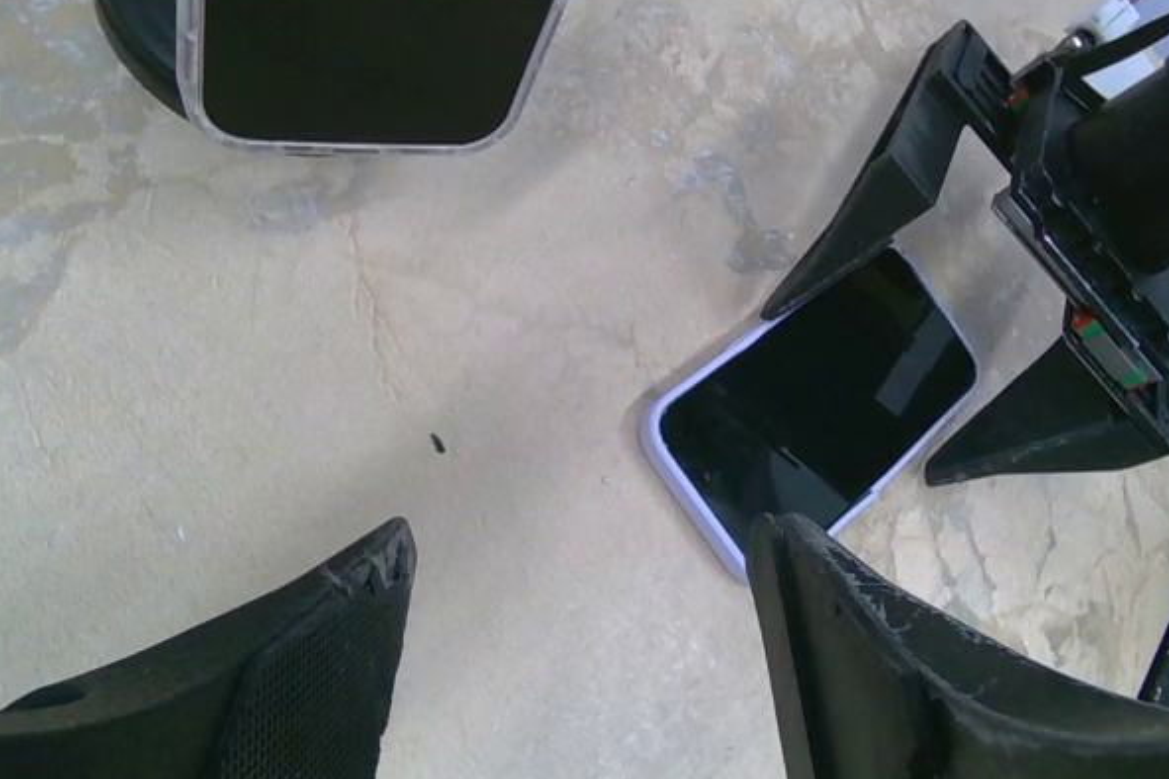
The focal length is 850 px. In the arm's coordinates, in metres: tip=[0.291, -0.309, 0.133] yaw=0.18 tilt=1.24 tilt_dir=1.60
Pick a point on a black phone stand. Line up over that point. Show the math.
Black phone stand: at (129, 6)
Spot straight below the gripper: (460, 615)
Error right in the image ≈ -0.117 m
Error up in the image ≈ 0.166 m
Image right, in the arm's axes = (cos(yaw), sin(yaw)) = (cos(0.18), sin(0.18)) = (0.984, 0.179)
Image up, in the arm's axes = (-sin(yaw), cos(yaw)) = (-0.179, 0.984)
Move = error right × image right + error up × image up = -0.117 × (0.984, 0.179) + 0.166 × (-0.179, 0.984) = (-0.145, 0.142) m
Goal = tip + move = (0.291, -0.309) + (-0.145, 0.142) = (0.146, -0.167) m
Distance to move = √((-0.145)² + 0.142²) = 0.203 m
Lined up to begin with (within 0.02 m)? 0.203 ≥ 0.02, so no
